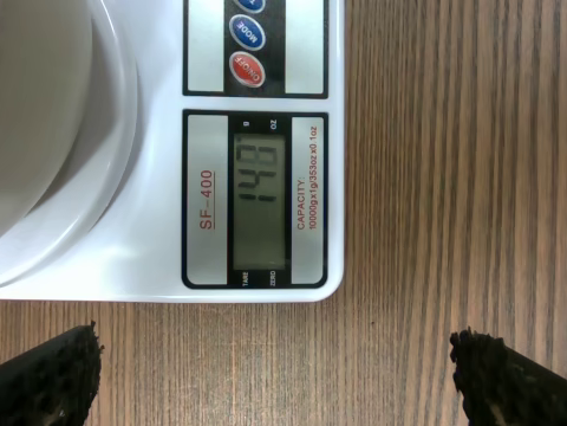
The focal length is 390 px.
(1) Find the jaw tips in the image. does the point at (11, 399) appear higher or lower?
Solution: lower
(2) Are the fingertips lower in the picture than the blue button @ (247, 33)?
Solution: yes
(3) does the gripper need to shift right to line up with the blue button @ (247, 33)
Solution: no
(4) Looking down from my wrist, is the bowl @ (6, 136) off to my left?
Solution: yes
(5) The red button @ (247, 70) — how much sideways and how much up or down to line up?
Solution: 0.6 inches to the left, then 2.2 inches up
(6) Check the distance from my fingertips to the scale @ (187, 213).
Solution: 2.8 inches
